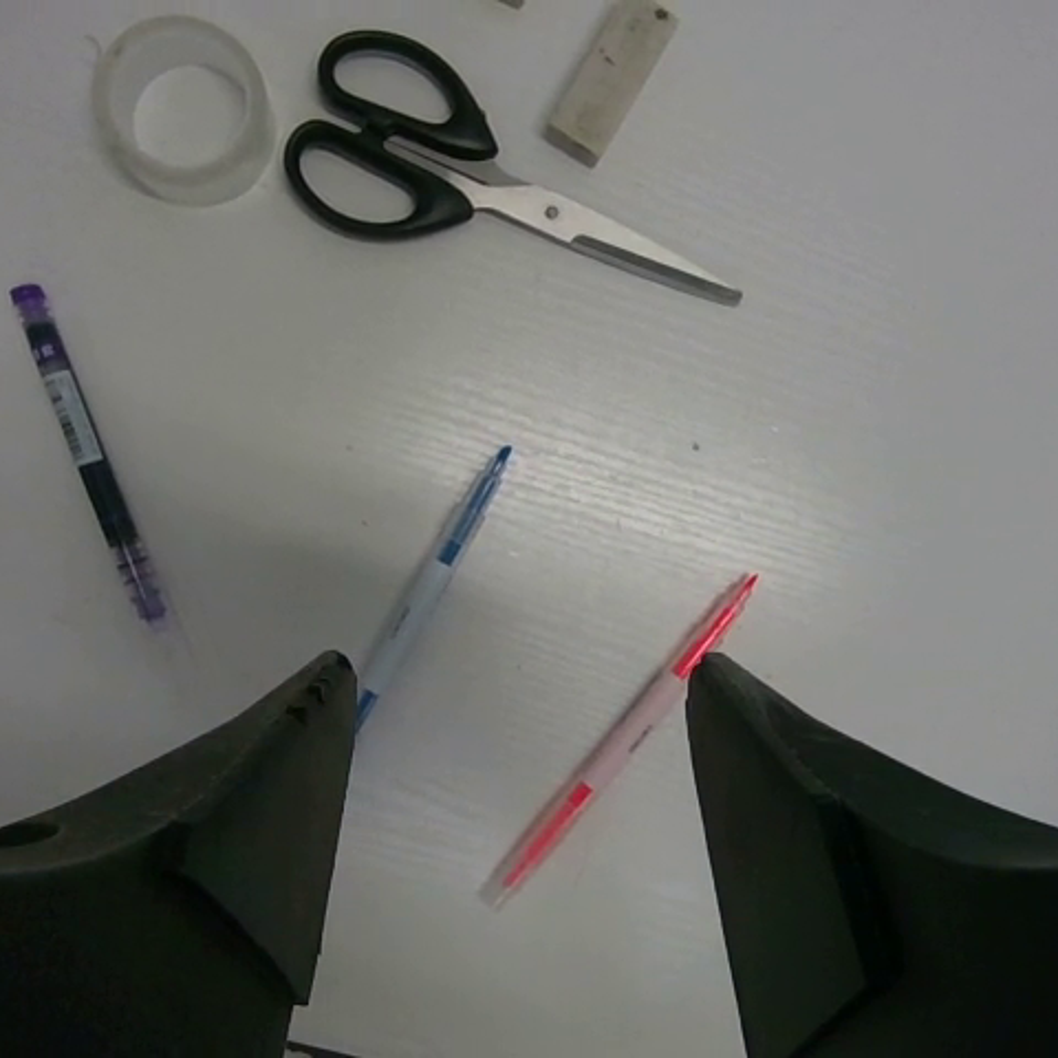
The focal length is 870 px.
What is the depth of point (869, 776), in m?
0.088
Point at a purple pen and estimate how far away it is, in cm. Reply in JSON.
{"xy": [47, 347], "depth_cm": 26.5}
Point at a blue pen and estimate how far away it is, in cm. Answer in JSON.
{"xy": [428, 585], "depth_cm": 28.7}
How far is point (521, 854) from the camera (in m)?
0.299
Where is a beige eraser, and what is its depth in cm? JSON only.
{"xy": [605, 87], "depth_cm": 28.1}
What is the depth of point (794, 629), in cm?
30.8
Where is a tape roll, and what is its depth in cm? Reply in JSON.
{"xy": [170, 42], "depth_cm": 26.4}
